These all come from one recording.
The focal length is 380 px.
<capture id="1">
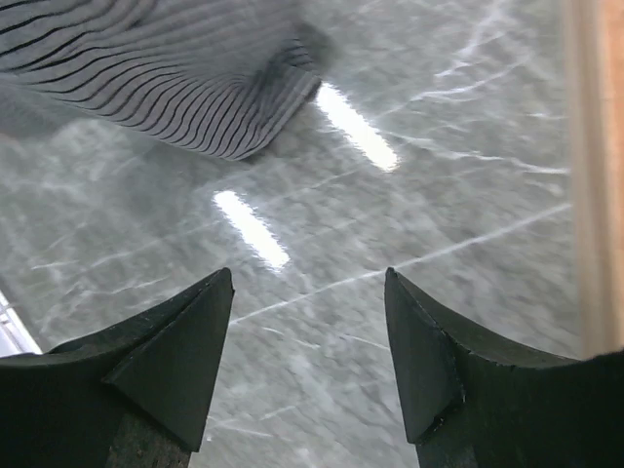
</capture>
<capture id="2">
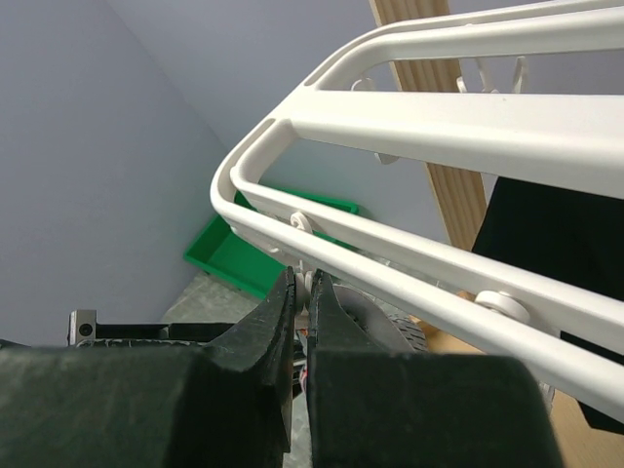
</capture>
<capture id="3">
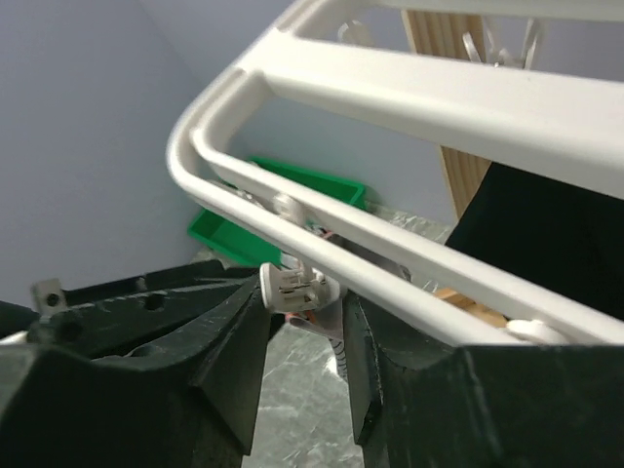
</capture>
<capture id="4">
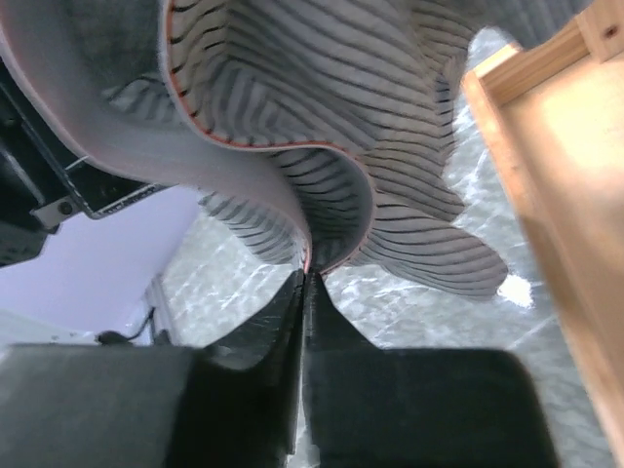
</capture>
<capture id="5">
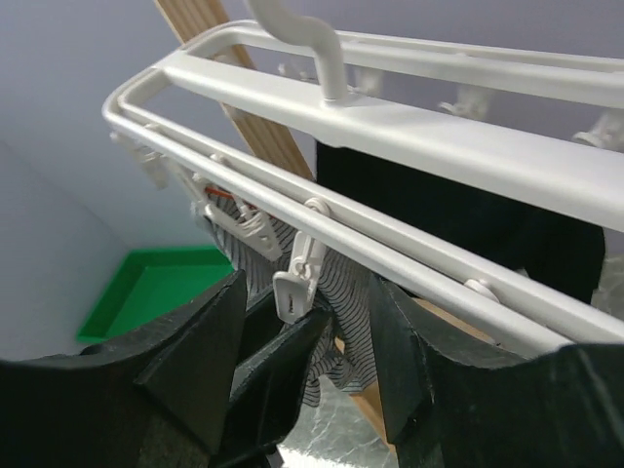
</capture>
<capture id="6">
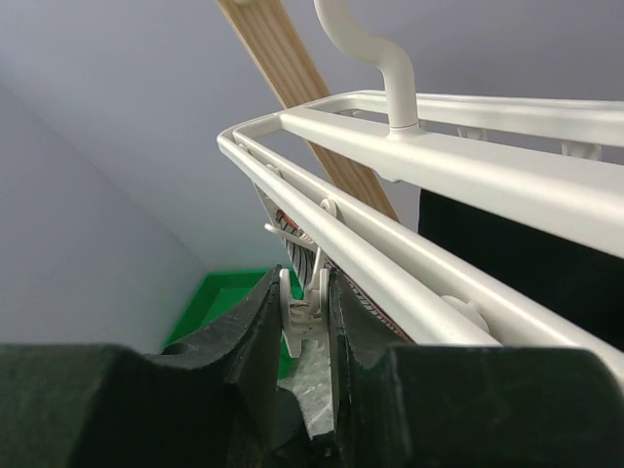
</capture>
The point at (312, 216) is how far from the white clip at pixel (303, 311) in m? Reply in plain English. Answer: Straight line: 0.037 metres.
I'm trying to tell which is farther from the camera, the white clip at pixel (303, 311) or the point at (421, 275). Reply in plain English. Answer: The white clip at pixel (303, 311) is more distant.
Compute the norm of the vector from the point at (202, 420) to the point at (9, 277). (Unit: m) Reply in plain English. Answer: I'd say 0.878 metres.
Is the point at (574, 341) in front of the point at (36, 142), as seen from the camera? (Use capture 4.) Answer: No
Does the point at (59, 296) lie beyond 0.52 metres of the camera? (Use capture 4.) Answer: Yes
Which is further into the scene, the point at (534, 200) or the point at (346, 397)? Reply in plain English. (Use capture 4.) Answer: The point at (534, 200) is deeper.
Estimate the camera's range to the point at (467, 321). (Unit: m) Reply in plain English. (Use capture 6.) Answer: The point at (467, 321) sits about 0.094 metres away.
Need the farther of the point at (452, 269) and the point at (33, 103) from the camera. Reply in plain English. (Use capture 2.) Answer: The point at (33, 103) is deeper.
